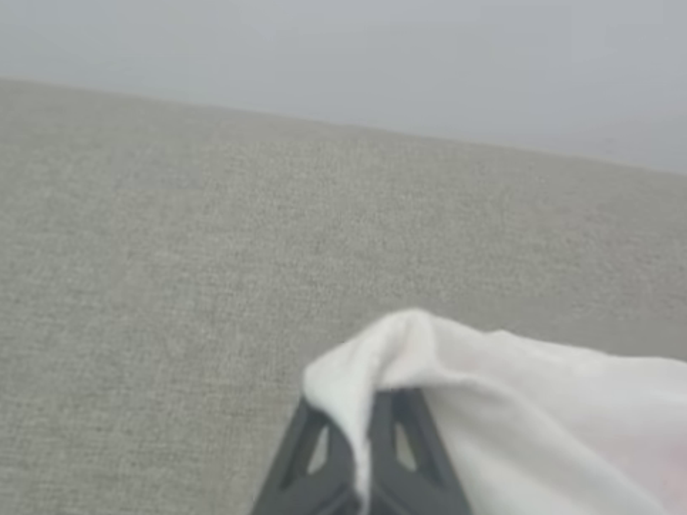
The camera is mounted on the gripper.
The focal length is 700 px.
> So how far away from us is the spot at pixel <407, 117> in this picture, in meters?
approx. 0.660 meters
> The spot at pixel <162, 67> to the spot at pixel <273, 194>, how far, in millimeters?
approx. 344 millimeters
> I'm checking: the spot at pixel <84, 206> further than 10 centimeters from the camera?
yes
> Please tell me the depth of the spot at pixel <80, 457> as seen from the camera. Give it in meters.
approx. 0.210 meters
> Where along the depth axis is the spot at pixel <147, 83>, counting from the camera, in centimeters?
approx. 65.0 centimeters
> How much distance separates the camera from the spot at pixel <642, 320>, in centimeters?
approx. 29.7 centimeters
